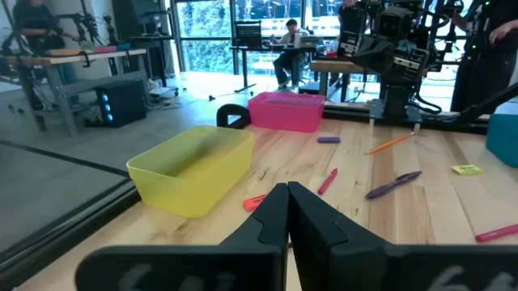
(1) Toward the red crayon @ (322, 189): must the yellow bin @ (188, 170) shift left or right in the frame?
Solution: Right
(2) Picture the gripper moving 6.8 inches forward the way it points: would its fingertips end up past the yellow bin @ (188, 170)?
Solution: No
